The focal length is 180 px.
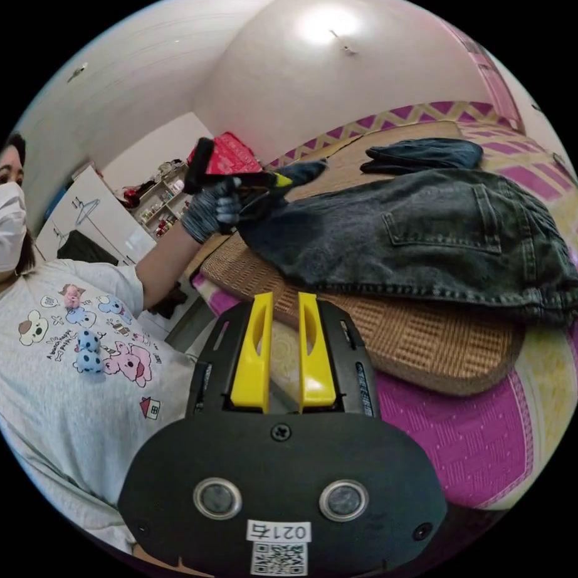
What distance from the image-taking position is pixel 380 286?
228 millimetres

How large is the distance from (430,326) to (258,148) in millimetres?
3718

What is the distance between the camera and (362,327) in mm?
226

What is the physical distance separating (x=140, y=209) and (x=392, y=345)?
3814mm

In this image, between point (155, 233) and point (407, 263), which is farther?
point (155, 233)

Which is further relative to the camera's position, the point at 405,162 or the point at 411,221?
the point at 405,162

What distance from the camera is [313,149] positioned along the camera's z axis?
215.7 centimetres

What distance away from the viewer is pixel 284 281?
37.1 cm

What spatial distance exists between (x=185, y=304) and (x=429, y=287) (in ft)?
10.710

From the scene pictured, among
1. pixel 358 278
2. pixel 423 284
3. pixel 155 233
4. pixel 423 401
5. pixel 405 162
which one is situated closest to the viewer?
pixel 423 401

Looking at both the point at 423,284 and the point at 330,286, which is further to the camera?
the point at 330,286

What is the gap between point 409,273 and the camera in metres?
0.214

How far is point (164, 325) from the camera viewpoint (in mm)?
2596

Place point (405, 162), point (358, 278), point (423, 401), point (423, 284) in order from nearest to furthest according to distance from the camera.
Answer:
point (423, 401) → point (423, 284) → point (358, 278) → point (405, 162)

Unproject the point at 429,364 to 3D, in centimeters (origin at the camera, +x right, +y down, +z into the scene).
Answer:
(15.3, 8.0, 14.7)

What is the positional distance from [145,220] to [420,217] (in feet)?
11.983

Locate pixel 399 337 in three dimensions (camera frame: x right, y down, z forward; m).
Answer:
(0.134, 0.058, 0.188)

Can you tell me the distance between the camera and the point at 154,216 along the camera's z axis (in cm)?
252.7

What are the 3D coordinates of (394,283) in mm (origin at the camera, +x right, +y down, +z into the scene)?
(139, -8, 213)

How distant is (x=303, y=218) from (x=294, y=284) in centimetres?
23.3

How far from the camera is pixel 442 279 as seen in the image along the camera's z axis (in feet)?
0.575

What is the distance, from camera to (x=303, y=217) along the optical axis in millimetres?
484

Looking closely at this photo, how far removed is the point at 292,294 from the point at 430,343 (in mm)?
238
